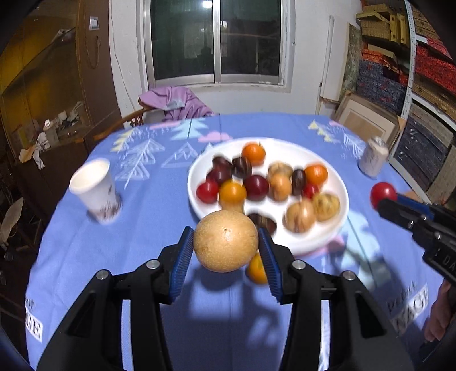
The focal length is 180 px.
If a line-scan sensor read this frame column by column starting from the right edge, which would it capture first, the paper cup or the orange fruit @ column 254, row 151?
the orange fruit

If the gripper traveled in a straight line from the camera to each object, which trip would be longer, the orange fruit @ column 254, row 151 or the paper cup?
the orange fruit

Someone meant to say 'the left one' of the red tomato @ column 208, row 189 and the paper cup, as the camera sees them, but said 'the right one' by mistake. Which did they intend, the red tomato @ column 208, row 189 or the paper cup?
the paper cup

